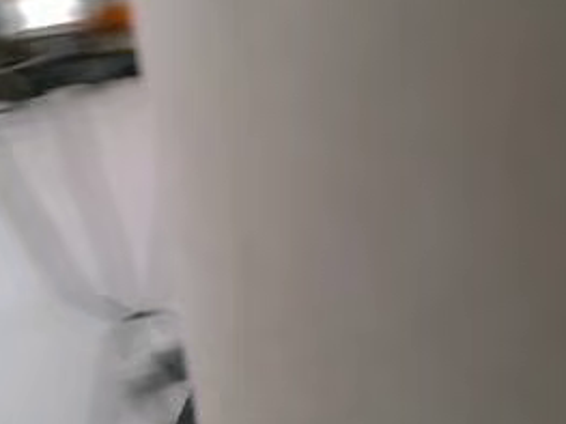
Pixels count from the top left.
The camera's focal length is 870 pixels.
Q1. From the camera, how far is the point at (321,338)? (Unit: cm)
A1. 5.7

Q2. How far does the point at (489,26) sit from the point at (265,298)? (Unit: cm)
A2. 2.3

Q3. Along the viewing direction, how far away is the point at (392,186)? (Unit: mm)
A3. 53

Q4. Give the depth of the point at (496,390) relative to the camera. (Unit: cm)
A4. 5.3

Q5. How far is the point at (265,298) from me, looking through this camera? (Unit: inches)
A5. 2.3

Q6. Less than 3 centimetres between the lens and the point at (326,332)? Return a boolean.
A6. False

